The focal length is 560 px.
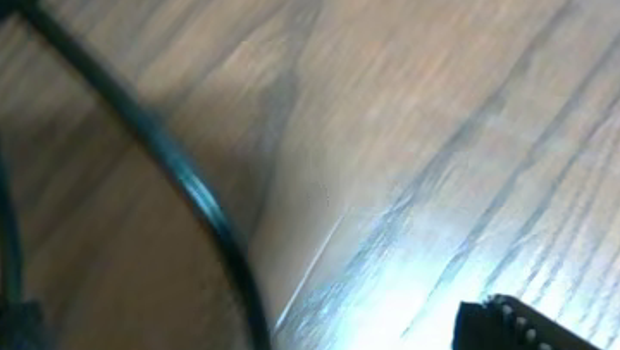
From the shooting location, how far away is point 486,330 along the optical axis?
106mm

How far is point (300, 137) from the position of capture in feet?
0.514

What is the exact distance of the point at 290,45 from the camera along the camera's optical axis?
15.8 centimetres

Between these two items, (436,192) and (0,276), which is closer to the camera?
(0,276)

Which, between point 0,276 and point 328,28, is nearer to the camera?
point 0,276

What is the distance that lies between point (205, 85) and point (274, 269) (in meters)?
0.054

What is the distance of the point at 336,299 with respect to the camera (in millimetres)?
156

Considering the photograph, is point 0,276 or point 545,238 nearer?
point 0,276

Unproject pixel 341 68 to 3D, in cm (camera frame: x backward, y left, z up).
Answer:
(-16.0, -0.9, 3.1)

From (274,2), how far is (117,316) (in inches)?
3.78

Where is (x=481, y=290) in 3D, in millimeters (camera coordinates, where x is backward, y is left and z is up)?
(-164, -47, -32)

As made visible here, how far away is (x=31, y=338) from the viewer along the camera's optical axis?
0.109 metres

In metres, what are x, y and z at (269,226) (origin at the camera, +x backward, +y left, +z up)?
(-0.154, 0.011, -0.014)

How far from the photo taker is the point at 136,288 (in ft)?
0.477

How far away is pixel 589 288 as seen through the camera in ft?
0.558

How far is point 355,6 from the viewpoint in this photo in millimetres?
162

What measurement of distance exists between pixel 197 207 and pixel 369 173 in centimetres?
4.9

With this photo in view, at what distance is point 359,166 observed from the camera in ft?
0.523

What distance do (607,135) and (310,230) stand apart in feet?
0.307

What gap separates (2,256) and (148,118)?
0.052m
